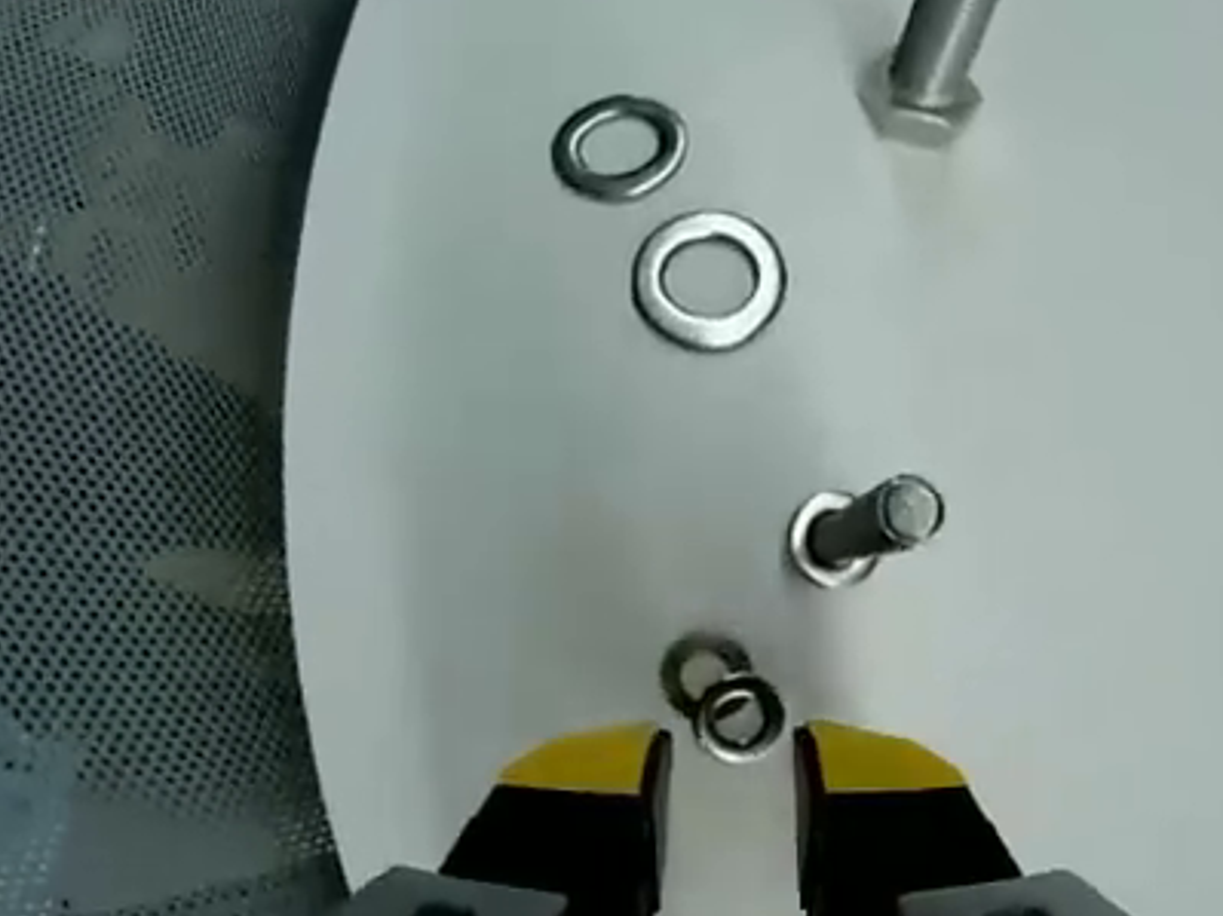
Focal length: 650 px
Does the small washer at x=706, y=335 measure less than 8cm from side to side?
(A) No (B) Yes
B
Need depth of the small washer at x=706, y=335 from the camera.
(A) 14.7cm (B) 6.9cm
A
